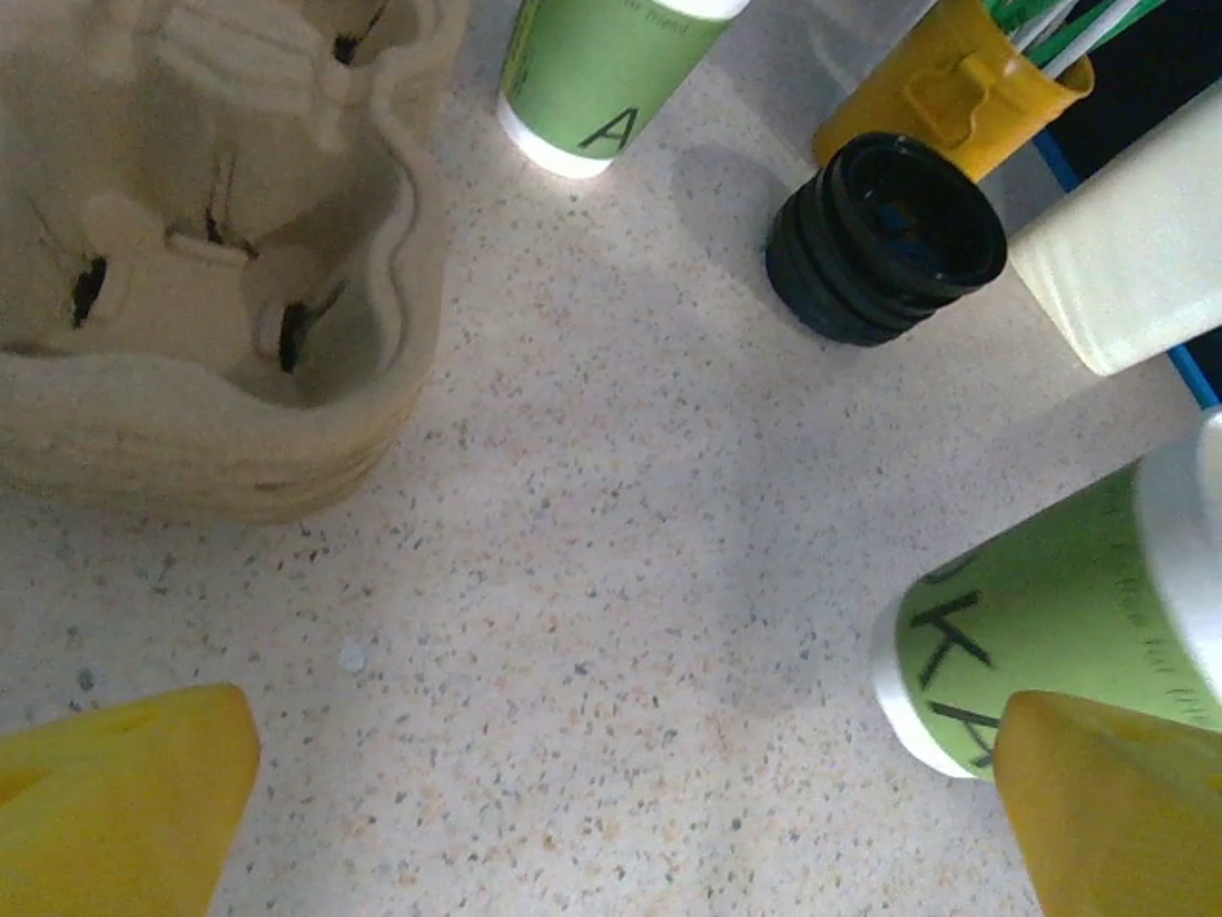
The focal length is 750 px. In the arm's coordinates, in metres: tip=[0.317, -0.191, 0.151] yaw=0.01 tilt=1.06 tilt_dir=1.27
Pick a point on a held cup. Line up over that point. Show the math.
Held cup: pixel (1070, 612)
Spot straight below the gripper: (375, 803)
Offset right in the image ~ 0.124 m
Offset up in the image ~ 0.039 m
Image right, in the arm's axes = (cos(yaw), sin(yaw)) = (cos(0.01), sin(0.01)) = (1.000, 0.010)
Image up, in the arm's axes = (-sin(yaw), cos(yaw)) = (-0.010, 1.000)
Move = offset right * image right + offset up * image up = 0.124 * (1.000, 0.010) + 0.039 * (-0.010, 1.000) = (0.124, 0.040) m
Target = tip + move = (0.317, -0.191) + (0.124, 0.040) = (0.441, -0.151) m
Distance to move = sqrt(0.124**2 + 0.040**2) = 0.130 m
Lined up before the move (within 0.02 m)? 0.130 >= 0.02, so no
